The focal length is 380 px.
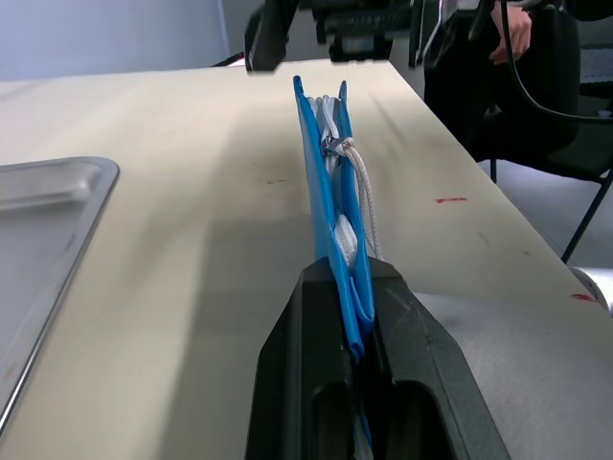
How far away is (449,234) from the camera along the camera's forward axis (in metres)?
0.223

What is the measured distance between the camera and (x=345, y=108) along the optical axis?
12.5 centimetres

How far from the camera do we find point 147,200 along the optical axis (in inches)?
11.07

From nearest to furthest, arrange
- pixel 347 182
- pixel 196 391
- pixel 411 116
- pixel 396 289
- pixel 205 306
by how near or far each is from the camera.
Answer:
pixel 396 289 → pixel 347 182 → pixel 196 391 → pixel 205 306 → pixel 411 116

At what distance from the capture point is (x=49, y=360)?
168 millimetres

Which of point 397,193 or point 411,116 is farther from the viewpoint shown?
point 411,116

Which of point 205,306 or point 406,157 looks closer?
point 205,306

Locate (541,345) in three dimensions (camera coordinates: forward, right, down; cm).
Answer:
(15.5, 9.7, 4.8)

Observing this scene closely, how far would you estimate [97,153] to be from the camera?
1.209ft

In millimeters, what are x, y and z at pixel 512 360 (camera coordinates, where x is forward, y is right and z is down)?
(150, 83, 52)

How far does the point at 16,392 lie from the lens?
0.492 ft

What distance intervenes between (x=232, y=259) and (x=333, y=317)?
0.158 m

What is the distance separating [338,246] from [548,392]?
116 mm

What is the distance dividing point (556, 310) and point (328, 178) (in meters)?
0.136

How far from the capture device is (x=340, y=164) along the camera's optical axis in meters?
0.107

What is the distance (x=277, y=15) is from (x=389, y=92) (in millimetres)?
300

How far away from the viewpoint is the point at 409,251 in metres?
0.214

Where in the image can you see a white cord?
[363,196]
